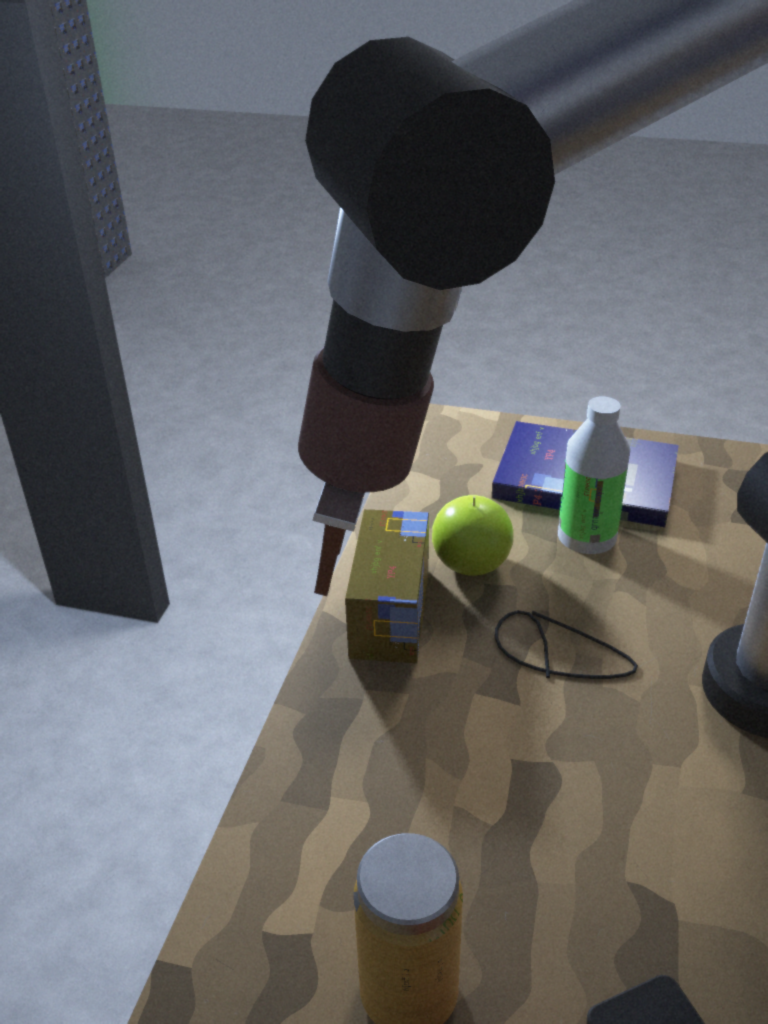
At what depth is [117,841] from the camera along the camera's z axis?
6.174 ft

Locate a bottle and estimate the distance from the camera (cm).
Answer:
[594, 480], 99.0 cm

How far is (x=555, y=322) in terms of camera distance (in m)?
3.46

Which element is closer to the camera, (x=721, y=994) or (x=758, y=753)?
(x=721, y=994)

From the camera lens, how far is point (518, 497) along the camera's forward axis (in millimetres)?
1112

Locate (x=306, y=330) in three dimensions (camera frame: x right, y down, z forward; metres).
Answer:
(-0.261, -0.612, 3.452)

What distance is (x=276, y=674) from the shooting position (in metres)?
2.21

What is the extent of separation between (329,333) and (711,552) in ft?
2.15

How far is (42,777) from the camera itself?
2.00 m

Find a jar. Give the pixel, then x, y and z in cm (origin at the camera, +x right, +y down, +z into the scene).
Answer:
(408,930), at (1.4, 24.0, 58.8)

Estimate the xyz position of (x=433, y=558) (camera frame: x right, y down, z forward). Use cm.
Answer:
(5.1, 4.7, 104.6)

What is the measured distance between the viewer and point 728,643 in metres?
0.89

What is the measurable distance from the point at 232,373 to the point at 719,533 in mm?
2363

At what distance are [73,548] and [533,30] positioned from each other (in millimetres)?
1979

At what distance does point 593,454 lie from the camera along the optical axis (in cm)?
97.9

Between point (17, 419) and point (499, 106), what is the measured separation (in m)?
1.83

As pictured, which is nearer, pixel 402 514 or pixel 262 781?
pixel 262 781

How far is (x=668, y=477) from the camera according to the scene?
1.11 m

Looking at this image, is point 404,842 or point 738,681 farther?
point 738,681
